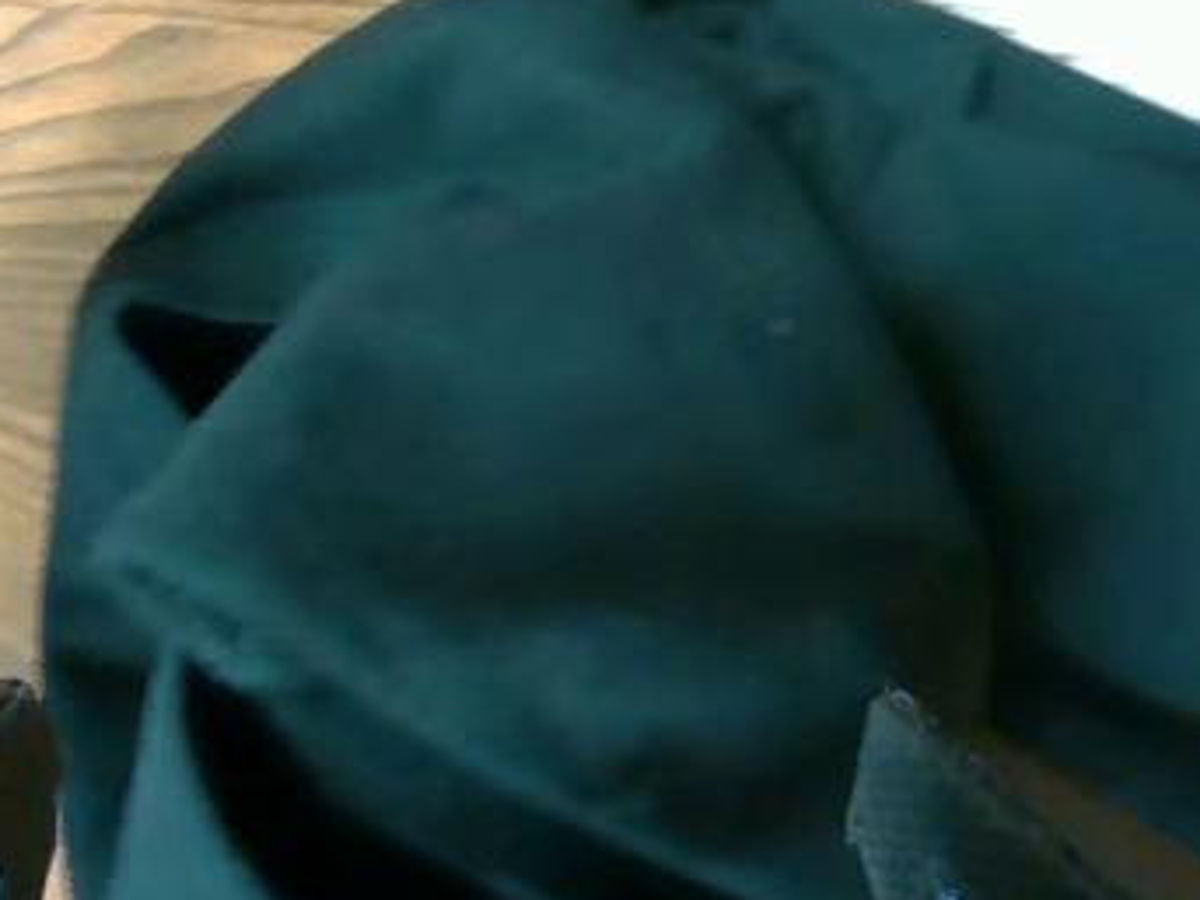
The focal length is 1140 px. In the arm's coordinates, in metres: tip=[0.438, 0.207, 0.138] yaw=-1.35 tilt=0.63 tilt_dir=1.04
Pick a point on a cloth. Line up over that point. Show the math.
Cloth: at (680, 471)
Where the gripper would land: (641, 614)
Gap right in the image ≈ 0.002 m
Gap up in the image ≈ 0.016 m
Image right, in the arm's axes = (cos(yaw), sin(yaw)) = (cos(-1.35), sin(-1.35)) = (0.219, -0.976)
Image up, in the arm's axes = (-sin(yaw), cos(yaw)) = (0.976, 0.219)
Move = gap right × image right + gap up × image up = 0.002 × (0.219, -0.976) + 0.016 × (0.976, 0.219) = (0.016, 0.002) m
New position = tip + move = (0.438, 0.207) + (0.016, 0.002) = (0.454, 0.209) m
Distance to move = √(0.016² + 0.002²) = 0.016 m
Already lined up (within 0.02 m)? 0.016 < 0.02, so yes
